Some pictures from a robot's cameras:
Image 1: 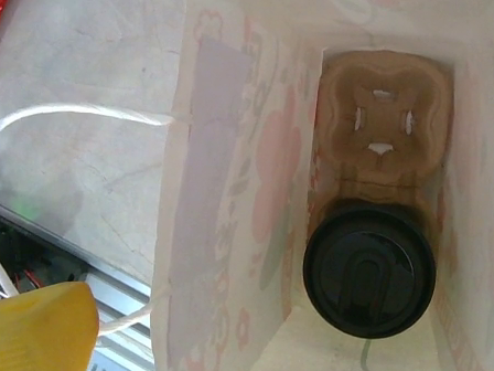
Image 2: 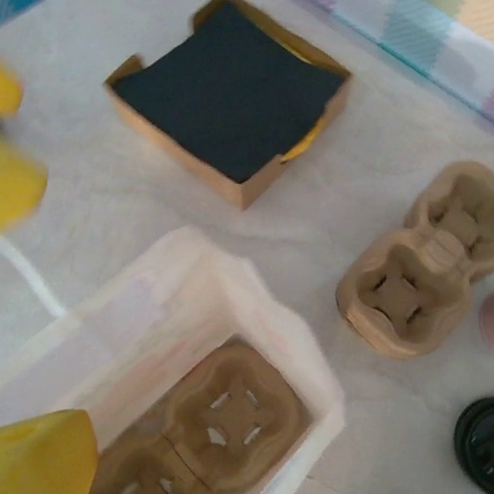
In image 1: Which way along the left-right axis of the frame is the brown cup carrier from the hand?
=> right
